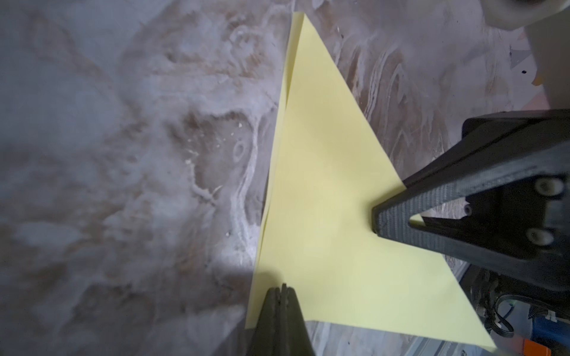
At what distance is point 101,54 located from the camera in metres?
0.064

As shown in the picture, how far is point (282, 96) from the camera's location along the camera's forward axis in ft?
0.329

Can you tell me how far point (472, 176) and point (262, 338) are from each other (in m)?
0.102

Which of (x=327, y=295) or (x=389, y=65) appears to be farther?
(x=389, y=65)

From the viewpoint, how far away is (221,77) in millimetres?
84

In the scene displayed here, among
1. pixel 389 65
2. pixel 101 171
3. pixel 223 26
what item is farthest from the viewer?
pixel 389 65

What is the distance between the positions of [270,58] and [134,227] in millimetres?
89

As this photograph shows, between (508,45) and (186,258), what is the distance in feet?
1.937

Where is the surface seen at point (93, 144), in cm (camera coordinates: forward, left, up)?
(6.3, 5.9, 1.1)

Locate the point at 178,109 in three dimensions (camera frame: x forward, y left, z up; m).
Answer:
(0.076, 0.039, 0.026)

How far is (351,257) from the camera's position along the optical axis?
0.366 ft

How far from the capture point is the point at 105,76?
6.4 cm

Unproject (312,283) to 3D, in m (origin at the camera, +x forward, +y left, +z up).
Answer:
(0.105, -0.016, -0.050)

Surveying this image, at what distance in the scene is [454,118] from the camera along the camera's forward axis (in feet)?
0.732

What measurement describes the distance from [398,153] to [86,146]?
0.183 metres

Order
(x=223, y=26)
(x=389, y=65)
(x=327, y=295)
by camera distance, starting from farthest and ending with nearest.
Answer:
(x=389, y=65), (x=327, y=295), (x=223, y=26)

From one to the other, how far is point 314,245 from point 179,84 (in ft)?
0.297

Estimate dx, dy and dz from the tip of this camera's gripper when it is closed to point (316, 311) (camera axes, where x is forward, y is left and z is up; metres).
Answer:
(0.013, -0.018, -0.015)

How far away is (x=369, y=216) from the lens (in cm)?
11.5

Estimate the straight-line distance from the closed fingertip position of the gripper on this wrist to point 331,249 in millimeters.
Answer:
33

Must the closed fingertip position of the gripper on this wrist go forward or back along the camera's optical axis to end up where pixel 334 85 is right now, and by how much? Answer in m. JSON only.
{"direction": "forward", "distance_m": 0.020}

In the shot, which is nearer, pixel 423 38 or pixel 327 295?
pixel 327 295

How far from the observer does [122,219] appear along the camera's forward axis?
6.7cm

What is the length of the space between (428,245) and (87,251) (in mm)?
138

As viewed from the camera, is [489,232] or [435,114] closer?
[489,232]

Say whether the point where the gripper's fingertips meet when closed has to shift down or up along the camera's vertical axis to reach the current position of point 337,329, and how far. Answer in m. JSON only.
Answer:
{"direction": "down", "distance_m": 0.034}

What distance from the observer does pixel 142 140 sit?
0.070 metres
